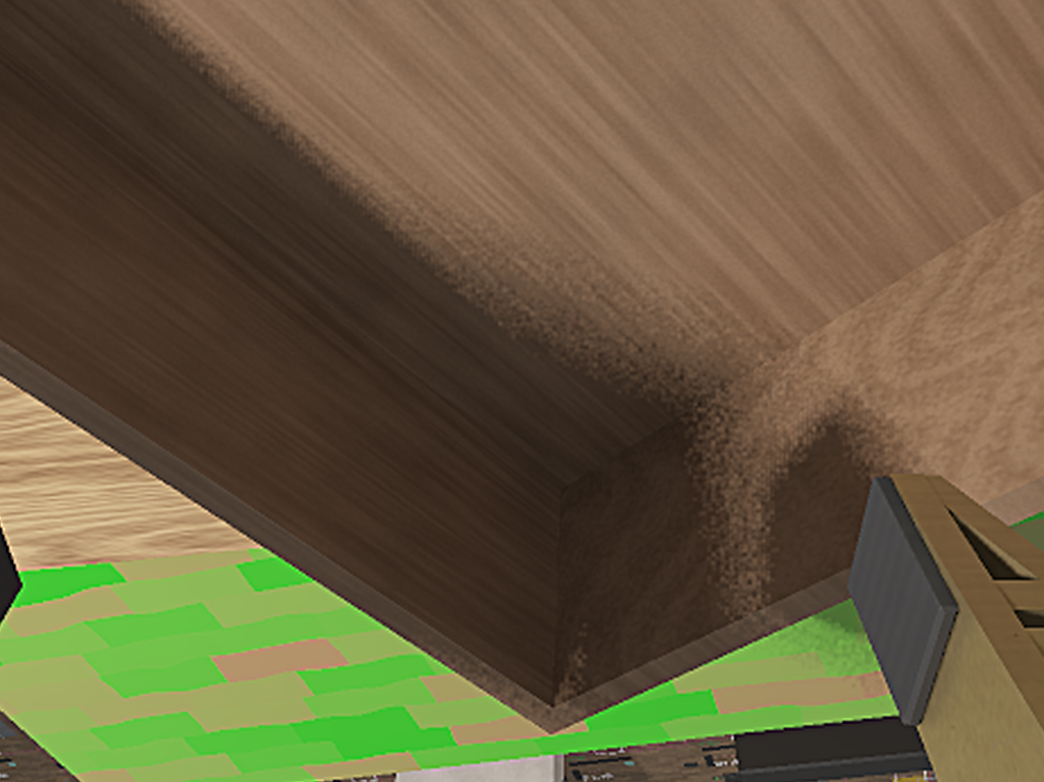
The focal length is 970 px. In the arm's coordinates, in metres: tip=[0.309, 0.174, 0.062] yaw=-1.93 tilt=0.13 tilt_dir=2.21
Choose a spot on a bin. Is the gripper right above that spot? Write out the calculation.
Bin: pixel (515, 180)
Spot straight below the gripper: (500, 111)
Gap right in the image ≈ 0.002 m
Gap up in the image ≈ -0.015 m
Image right, in the arm's axes = (cos(yaw), sin(yaw)) = (cos(-1.93), sin(-1.93)) = (-0.352, -0.936)
Image up, in the arm's axes = (-sin(yaw), cos(yaw)) = (0.936, -0.352)
Move = gap right × image right + gap up × image up = 0.002 × (-0.352, -0.936) + (-0.015) × (0.936, -0.352) = (-0.015, 0.003) m
Target = tip + move = (0.309, 0.174) + (-0.015, 0.003) = (0.294, 0.177) m
Distance to move = √((-0.015)² + 0.003²) = 0.015 m
Lined up (within 0.02 m)? 0.015 < 0.02, so yes
